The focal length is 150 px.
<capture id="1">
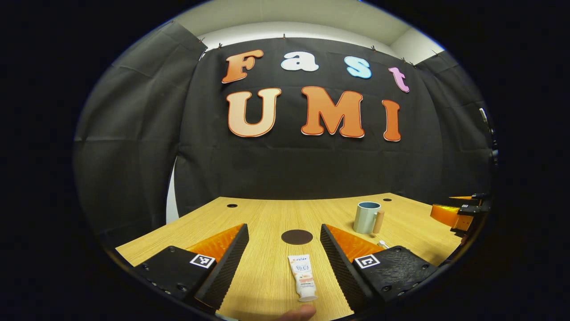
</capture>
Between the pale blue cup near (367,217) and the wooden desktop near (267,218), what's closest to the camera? pale blue cup
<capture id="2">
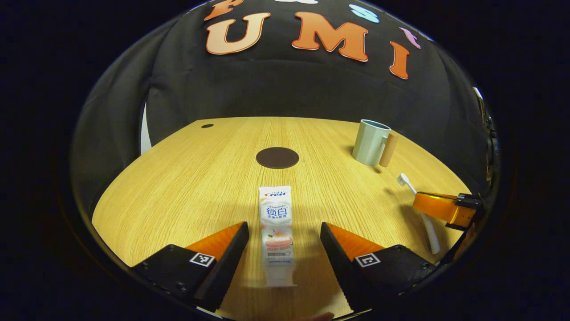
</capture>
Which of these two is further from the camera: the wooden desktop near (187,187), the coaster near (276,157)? coaster
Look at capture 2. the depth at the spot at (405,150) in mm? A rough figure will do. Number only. 424
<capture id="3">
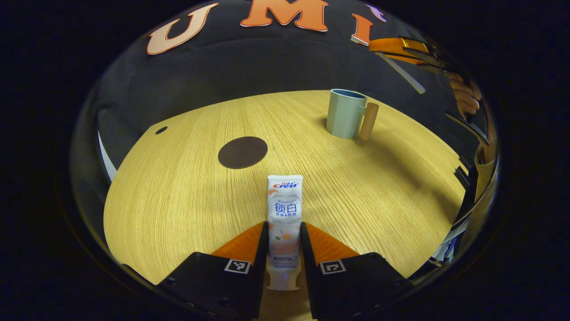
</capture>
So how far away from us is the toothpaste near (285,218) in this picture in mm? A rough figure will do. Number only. 127
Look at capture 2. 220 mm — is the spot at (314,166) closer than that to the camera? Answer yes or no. No.
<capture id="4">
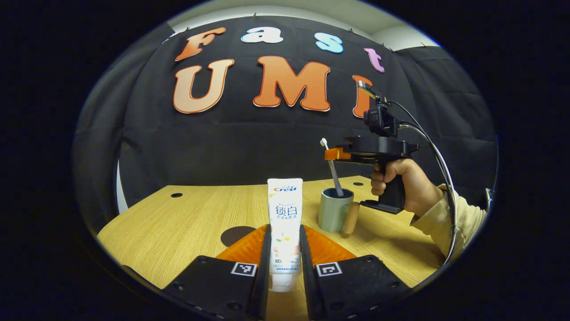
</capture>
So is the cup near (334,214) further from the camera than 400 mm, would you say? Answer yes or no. No.
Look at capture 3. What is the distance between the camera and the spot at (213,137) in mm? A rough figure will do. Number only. 315
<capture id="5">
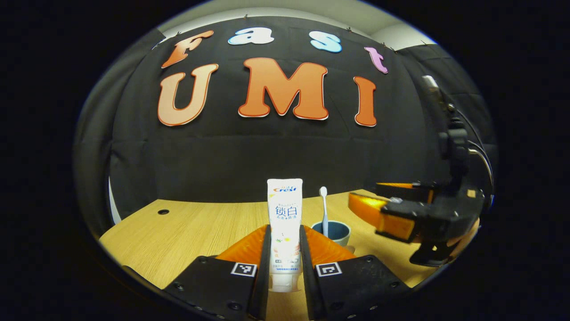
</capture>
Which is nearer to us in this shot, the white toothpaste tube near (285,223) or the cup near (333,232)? white toothpaste tube
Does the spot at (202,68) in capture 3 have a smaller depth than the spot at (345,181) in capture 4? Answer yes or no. Yes.
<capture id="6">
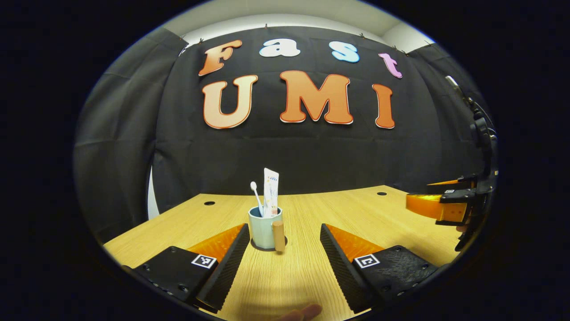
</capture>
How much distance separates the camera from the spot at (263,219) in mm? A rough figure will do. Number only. 278
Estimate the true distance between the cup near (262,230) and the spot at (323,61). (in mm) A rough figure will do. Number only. 940
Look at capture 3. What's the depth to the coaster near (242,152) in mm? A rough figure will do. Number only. 267
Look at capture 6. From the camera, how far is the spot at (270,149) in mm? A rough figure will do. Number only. 694
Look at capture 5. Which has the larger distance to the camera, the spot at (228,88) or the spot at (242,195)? spot at (242,195)
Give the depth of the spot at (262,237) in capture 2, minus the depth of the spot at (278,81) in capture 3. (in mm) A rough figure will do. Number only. -387
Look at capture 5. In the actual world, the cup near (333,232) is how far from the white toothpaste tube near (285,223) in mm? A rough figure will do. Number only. 193
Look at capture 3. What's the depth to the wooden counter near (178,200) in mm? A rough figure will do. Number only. 177
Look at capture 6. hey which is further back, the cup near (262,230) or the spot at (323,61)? spot at (323,61)
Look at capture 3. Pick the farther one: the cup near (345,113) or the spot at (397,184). cup near (345,113)
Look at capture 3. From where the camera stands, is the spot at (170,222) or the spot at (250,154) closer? spot at (170,222)
